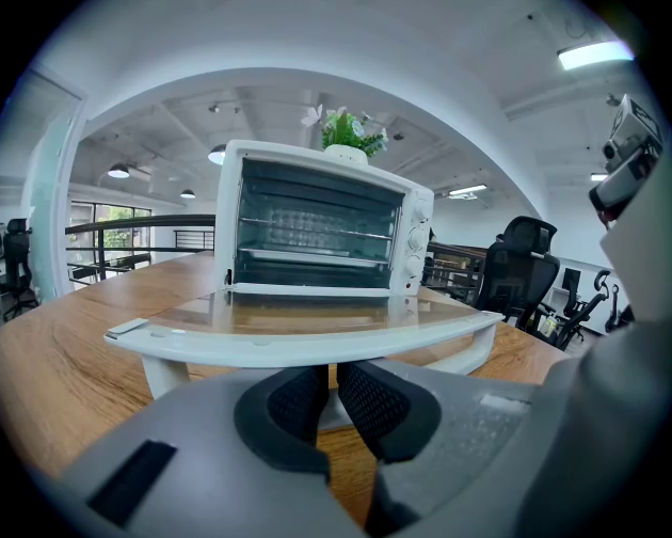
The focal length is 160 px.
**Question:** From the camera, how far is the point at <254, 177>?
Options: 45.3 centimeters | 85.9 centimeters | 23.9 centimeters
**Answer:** 23.9 centimeters

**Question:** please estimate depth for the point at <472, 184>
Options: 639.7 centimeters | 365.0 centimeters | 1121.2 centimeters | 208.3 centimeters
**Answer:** 365.0 centimeters

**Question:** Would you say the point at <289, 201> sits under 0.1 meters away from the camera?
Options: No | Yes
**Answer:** No

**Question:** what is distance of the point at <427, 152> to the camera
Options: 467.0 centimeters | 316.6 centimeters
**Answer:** 316.6 centimeters

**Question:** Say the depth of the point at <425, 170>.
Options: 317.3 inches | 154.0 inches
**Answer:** 154.0 inches

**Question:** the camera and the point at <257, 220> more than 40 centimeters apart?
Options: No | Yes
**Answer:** No

